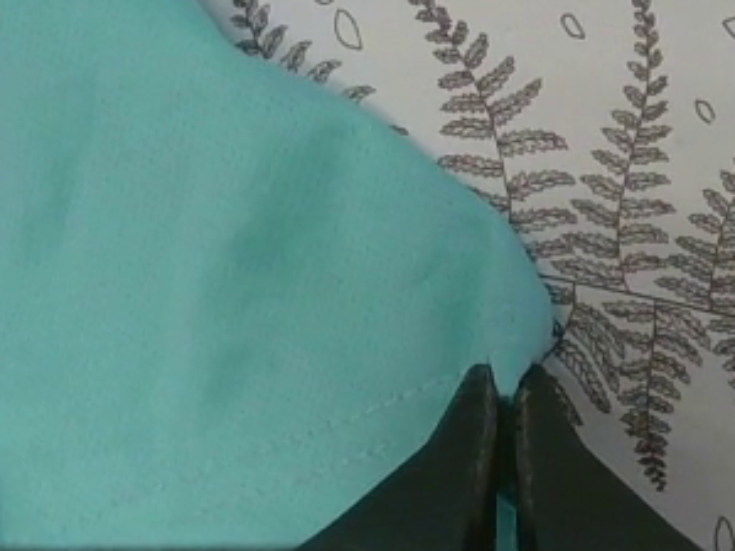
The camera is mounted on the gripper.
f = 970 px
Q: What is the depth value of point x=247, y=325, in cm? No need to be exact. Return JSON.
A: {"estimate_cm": 17}
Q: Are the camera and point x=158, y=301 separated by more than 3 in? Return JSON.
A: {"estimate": true}
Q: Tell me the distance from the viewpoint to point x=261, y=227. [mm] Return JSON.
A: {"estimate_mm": 167}
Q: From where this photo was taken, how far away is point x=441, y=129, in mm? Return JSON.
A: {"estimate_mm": 162}
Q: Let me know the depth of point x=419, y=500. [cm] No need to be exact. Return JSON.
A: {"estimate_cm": 9}
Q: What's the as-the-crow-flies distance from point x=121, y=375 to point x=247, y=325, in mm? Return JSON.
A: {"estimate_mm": 27}
